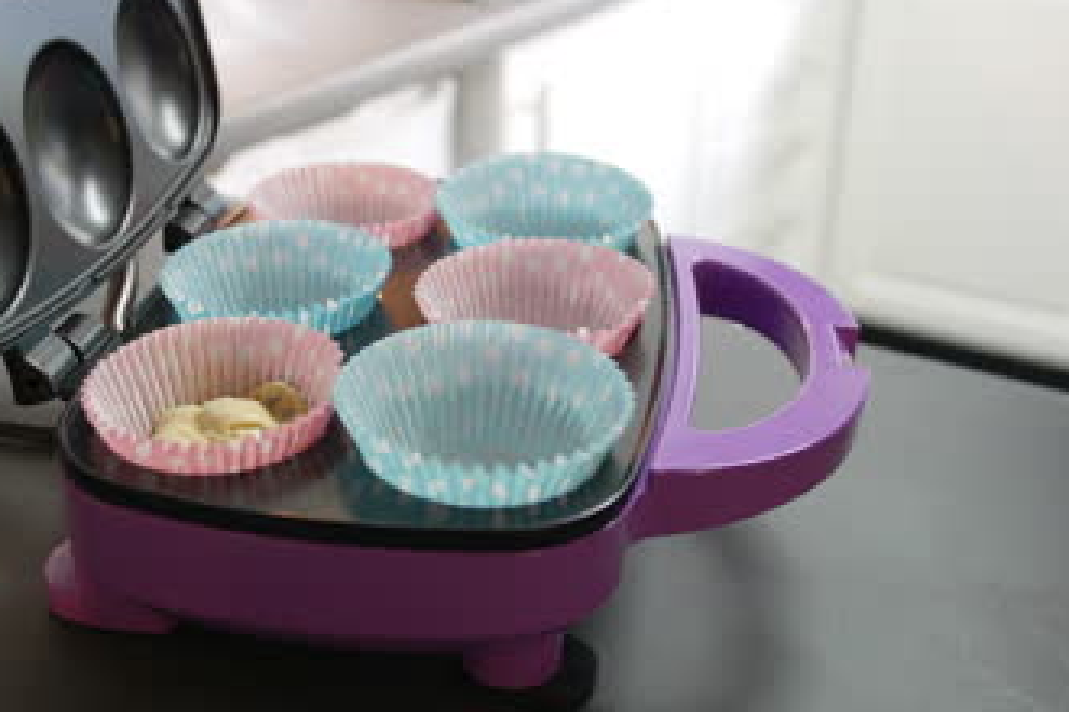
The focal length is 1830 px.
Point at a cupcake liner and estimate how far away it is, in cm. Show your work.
Pixel: (484, 412)
Edges: (338, 409), (630, 415)
Apparent size = √((630 − 338)² + (415 − 409)²) = 292 px
Physical size ≈ 7.3 cm
Distance from the camera = focal length × physical size ÷ apparent size = 1830 × 7.3 ÷ 292 = 45.8 cm
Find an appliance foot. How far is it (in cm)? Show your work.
Pixel: (95, 600)
Edges: (46, 574), (166, 632)
Apparent size = √((166 − 46)² + (632 − 574)²) = 133 px
Physical size ≈ 3.3 cm
Distance from the camera = focal length × physical size ÷ apparent size = 1830 × 3.3 ÷ 133 = 45.4 cm
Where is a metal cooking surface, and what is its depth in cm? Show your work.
Pixel: (348, 477)
Edges: (89, 490), (652, 419)
Apparent size = √((652 − 89)² + (490 − 419)²) = 567 px
Physical size ≈ 12.9 cm
Distance from the camera = focal length × physical size ÷ apparent size = 1830 × 12.9 ÷ 567 = 41.6 cm
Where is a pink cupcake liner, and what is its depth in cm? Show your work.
Pixel: (205, 380)
Edges: (85, 409), (338, 373)
Apparent size = √((338 − 85)² + (409 − 373)²) = 256 px
Physical size ≈ 6.5 cm
Distance from the camera = focal length × physical size ÷ apparent size = 1830 × 6.5 ÷ 256 = 46.5 cm
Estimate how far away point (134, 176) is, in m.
0.531
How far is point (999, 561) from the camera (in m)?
0.465
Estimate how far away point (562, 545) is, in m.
0.405
